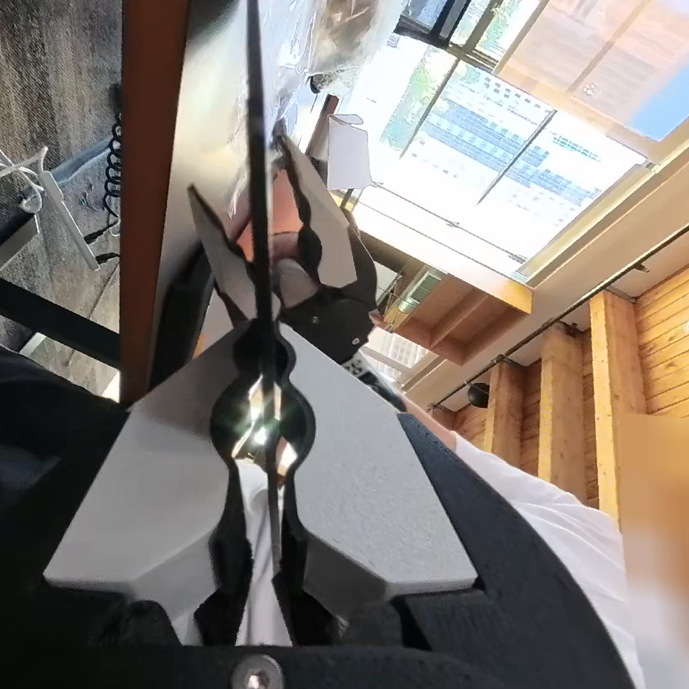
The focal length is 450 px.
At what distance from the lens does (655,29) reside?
322.7 centimetres

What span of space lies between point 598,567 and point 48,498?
1.418ft

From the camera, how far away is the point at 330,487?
7.8 centimetres

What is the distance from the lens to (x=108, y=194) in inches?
65.45

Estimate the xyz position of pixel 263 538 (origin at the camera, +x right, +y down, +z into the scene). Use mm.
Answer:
(-72, 164, 365)

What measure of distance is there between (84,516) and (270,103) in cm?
40.9

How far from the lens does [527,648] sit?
0.194ft

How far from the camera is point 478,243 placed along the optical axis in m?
4.525

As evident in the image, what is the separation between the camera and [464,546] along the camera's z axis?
7.1 centimetres

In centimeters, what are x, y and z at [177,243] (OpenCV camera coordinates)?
(-13.1, -7.6, 33.3)

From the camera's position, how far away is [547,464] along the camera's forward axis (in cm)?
369.2

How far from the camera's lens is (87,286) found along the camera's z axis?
72.60 inches

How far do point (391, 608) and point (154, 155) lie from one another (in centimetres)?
26.1

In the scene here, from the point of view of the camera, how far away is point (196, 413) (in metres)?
0.091

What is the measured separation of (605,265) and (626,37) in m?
1.562

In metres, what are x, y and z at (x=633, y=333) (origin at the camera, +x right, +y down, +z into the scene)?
(2.205, -0.064, 4.041)

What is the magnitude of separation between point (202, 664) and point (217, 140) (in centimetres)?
33.3

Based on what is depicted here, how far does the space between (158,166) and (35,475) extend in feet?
0.894
